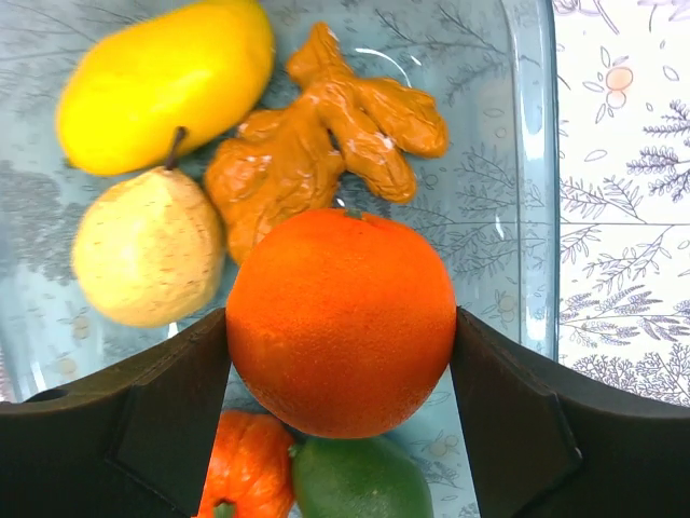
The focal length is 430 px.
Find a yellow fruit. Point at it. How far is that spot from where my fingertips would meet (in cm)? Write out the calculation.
Where the fingertips would meet: at (341, 318), depth ≈ 14.9 cm
Yellow fruit: at (162, 81), depth ≈ 18.5 cm
Ahead = object depth - fingertip depth = 18.5 - 14.9 = 3.6 cm
Right of the fingertips ≈ -7.9 cm
Down from the fingertips ≈ -10.0 cm
Total distance = √(ahead² + right² + down²) = √(3.6² + (-7.9)² + (-10.0)²) = 13.2 cm
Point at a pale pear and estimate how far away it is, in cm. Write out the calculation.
Pixel: (149, 249)
Opposite edges: (72, 265), (214, 210)
Span in pixels = √((214 - 72)² + (265 - 210)²) = 152 px
Physical span ≈ 7.1 cm
Depth = focal length × physical span / span in pixels = 430 × 7.1 / 152 = 20.1 cm
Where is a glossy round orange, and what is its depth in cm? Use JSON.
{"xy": [342, 321], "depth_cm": 11.3}
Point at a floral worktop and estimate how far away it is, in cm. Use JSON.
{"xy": [624, 215], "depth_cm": 22.9}
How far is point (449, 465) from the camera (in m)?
0.275
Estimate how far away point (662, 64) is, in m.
0.211
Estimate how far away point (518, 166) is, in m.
0.230
